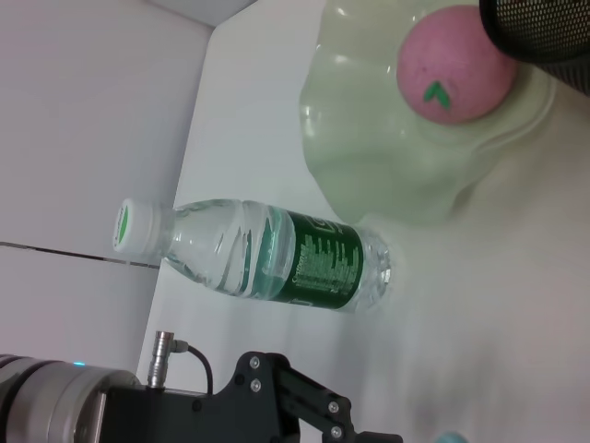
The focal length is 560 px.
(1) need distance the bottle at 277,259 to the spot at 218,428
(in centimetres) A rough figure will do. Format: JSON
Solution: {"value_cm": 12}
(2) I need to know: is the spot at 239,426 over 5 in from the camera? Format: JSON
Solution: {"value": true}
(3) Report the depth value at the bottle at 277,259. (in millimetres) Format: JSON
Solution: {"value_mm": 331}
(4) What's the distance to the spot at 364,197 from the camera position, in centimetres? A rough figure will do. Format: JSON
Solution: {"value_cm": 35}
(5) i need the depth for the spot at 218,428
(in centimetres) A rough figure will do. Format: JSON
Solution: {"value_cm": 23}
